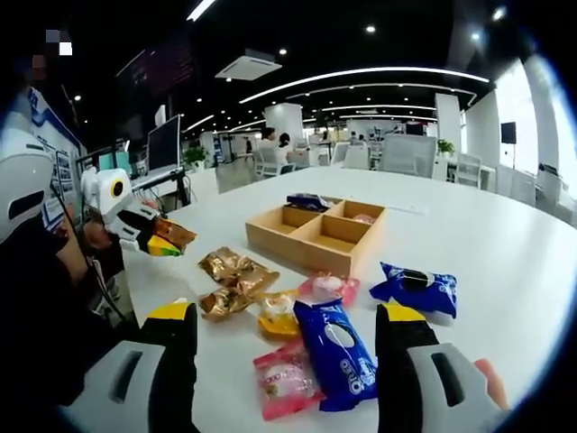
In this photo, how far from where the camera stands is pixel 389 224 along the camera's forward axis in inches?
14.83

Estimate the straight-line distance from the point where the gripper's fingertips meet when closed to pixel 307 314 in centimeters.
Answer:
4.5

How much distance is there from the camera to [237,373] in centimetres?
12.9

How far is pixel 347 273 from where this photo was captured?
22.4cm

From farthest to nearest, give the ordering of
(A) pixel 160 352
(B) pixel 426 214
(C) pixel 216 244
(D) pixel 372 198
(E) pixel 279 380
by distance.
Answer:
(D) pixel 372 198 → (B) pixel 426 214 → (C) pixel 216 244 → (E) pixel 279 380 → (A) pixel 160 352

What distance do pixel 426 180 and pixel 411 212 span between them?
518mm

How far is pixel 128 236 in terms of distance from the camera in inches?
7.89

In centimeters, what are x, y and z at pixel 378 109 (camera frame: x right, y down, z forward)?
(275.8, -332.3, 455.3)

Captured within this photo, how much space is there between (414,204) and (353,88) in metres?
5.21

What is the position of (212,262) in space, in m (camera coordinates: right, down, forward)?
(-0.119, 0.068, 0.282)

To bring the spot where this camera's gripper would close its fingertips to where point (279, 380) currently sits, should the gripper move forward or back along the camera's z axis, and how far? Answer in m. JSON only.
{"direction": "back", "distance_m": 0.022}

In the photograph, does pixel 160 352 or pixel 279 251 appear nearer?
pixel 160 352

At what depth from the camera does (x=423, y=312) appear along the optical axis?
161mm

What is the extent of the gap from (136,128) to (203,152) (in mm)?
892

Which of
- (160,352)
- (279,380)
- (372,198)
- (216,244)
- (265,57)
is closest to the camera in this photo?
(160,352)

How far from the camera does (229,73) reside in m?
2.59

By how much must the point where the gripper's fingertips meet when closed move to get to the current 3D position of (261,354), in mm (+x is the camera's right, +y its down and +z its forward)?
(-36, 76, 23)

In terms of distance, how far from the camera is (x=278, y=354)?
0.14 m

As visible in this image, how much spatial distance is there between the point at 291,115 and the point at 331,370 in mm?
5821

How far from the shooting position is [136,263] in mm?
305

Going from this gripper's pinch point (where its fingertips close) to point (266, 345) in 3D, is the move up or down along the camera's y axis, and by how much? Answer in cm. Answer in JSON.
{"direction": "down", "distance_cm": 7.1}

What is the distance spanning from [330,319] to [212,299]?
0.14 meters

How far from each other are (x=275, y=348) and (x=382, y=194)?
0.58 metres

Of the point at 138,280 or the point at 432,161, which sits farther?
the point at 432,161

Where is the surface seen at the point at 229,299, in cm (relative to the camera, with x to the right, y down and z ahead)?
(-6.8, 9.5, 20.6)

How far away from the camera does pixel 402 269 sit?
0.19 metres

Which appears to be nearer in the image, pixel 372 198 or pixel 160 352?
pixel 160 352
